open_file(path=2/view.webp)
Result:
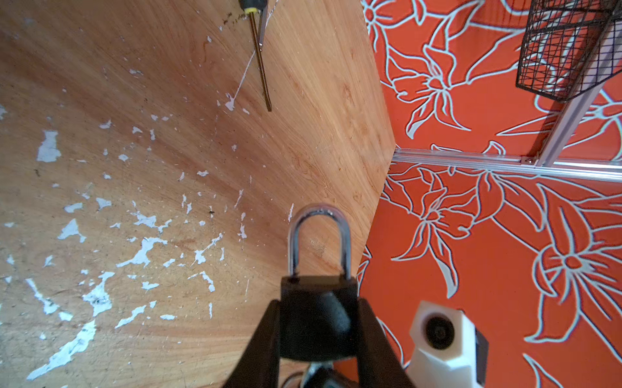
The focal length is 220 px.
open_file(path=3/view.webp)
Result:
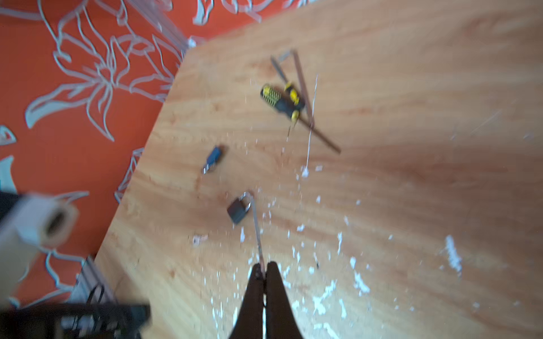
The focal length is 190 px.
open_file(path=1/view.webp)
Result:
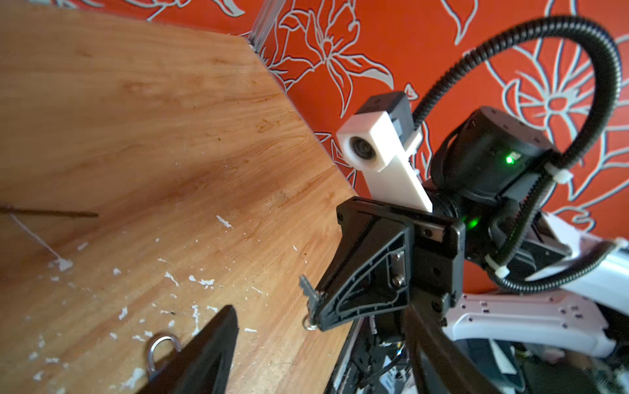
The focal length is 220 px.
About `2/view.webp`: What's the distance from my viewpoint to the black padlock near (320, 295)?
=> Depth: 86 mm.
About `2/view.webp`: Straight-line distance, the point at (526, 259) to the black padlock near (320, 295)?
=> My estimate is 704 mm.
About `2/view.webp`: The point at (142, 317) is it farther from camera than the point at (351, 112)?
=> no
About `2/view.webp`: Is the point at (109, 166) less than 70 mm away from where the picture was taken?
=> no
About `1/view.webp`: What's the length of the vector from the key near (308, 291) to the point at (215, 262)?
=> Estimated: 250 mm.
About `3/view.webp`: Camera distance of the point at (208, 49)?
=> It's about 612 mm away.
